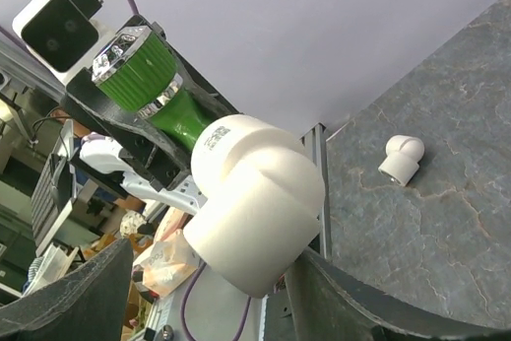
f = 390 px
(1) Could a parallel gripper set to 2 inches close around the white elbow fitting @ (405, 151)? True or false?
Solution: True.
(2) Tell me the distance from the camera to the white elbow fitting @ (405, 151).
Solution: ~18.1 inches.
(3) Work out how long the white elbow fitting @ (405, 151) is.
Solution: ~2.3 inches.
